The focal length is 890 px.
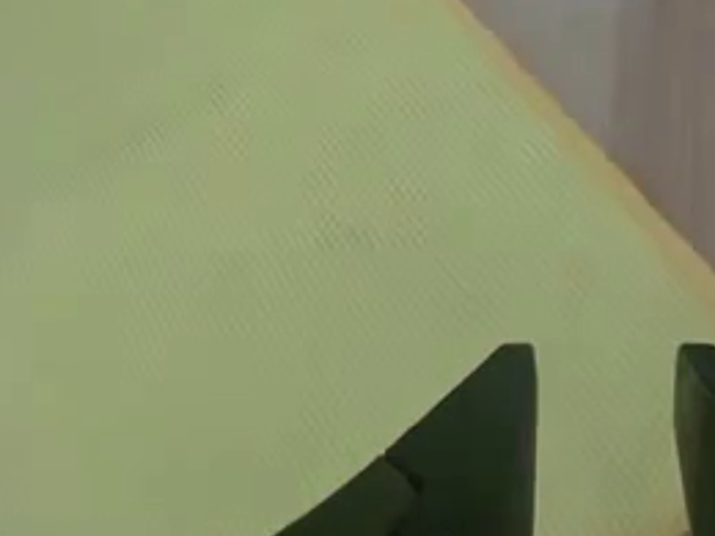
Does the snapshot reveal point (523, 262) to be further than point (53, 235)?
No

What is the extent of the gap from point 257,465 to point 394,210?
63 mm

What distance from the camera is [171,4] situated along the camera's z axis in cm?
26.2

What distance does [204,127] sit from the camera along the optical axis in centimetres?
23.8

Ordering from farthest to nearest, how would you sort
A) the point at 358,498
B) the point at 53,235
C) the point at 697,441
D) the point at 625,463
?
the point at 53,235 > the point at 625,463 > the point at 697,441 > the point at 358,498

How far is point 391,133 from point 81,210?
8.4cm

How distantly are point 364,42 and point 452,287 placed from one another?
7.4 centimetres

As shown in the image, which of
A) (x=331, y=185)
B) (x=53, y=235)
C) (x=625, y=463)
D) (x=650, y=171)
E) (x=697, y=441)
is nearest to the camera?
(x=697, y=441)

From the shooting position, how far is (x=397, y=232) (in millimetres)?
204

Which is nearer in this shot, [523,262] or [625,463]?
[625,463]

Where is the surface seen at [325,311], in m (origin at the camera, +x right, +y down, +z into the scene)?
(-0.006, 0.010, 0.203)

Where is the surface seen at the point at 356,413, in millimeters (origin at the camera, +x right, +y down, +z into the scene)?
(1, 30, 190)

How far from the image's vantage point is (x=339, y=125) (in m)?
0.222

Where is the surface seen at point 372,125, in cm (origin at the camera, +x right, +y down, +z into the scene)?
(0.4, -3.5, 21.8)

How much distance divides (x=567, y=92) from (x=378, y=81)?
4.8 centimetres

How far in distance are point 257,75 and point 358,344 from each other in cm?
8.3

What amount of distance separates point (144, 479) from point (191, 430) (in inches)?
0.55

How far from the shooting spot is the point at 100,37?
0.877 ft

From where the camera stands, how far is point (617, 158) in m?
0.191

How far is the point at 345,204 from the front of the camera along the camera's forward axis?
0.212 metres

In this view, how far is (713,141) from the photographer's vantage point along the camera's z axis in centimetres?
18.3

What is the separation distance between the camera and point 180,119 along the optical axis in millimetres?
243

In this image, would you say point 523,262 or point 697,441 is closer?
point 697,441
